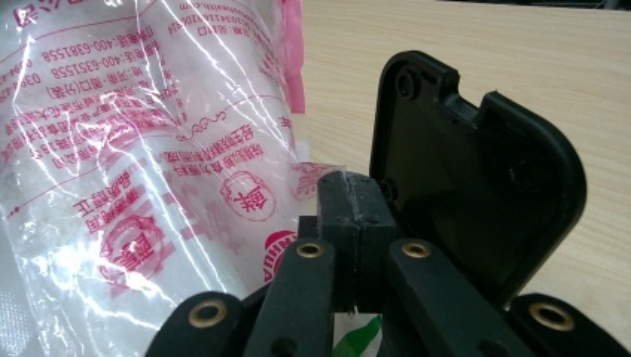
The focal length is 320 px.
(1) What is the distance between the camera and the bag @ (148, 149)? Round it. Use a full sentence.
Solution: The estimated depth of the bag @ (148, 149) from the camera is 13 cm.
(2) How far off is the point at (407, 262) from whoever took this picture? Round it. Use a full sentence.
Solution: The z-distance from the camera to the point at (407, 262) is 7 cm.
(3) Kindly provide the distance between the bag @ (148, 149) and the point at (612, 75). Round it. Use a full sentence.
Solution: The vector from the bag @ (148, 149) to the point at (612, 75) has a length of 38 cm.
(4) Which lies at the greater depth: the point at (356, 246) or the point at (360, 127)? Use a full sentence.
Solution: In terms of distance to the camera, between the point at (356, 246) and the point at (360, 127) the larger belongs to the point at (360, 127).
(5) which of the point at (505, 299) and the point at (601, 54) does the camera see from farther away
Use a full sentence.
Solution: For the point at (505, 299) versus the point at (601, 54), the deeper object is the point at (601, 54).
